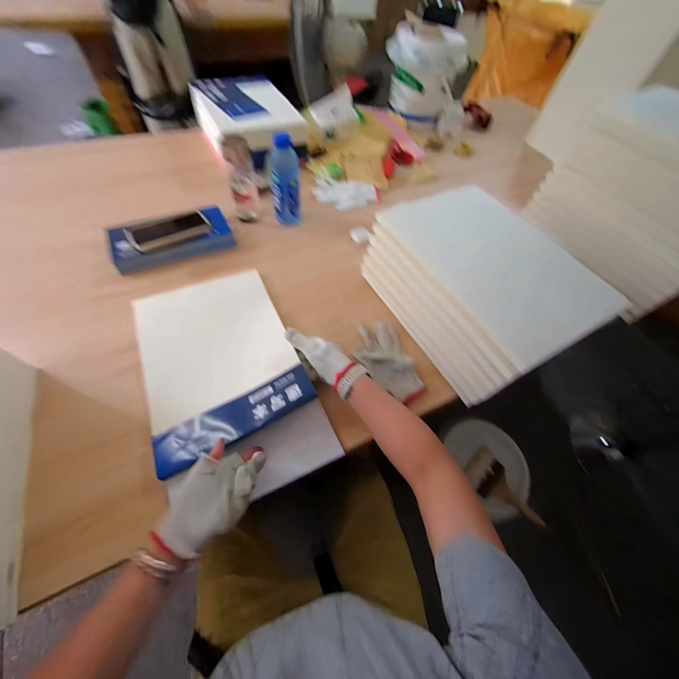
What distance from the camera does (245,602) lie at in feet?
1.70

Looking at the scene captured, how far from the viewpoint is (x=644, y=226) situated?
69.8 centimetres

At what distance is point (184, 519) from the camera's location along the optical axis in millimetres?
353

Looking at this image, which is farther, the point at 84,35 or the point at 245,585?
the point at 84,35

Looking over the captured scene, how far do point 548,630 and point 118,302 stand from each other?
78.5cm

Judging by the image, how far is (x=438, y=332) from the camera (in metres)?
0.53

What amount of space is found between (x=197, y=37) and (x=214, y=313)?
2.21 meters

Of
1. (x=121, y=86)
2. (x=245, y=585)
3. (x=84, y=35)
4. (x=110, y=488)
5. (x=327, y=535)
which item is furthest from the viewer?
(x=121, y=86)

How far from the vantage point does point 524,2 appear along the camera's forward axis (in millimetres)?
1775

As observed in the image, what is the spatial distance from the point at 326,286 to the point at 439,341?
27.4cm

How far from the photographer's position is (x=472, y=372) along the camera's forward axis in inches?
19.10

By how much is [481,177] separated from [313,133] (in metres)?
0.62

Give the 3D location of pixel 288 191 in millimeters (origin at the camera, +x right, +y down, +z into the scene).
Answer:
(-123, -360, 707)

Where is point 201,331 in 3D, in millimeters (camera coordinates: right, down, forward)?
(-263, -16, 551)

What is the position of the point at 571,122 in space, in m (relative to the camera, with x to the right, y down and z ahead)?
(0.782, -0.730, 0.975)

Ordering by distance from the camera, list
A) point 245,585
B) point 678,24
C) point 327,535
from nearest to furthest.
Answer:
1. point 245,585
2. point 327,535
3. point 678,24

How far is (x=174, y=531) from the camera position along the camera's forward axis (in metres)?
0.34

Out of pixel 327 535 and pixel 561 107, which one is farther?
pixel 561 107

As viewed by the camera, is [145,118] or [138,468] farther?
[145,118]

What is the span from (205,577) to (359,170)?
1.13 m

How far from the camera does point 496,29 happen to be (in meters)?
1.78

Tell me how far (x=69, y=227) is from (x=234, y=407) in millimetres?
574

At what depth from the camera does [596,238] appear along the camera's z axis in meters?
0.82
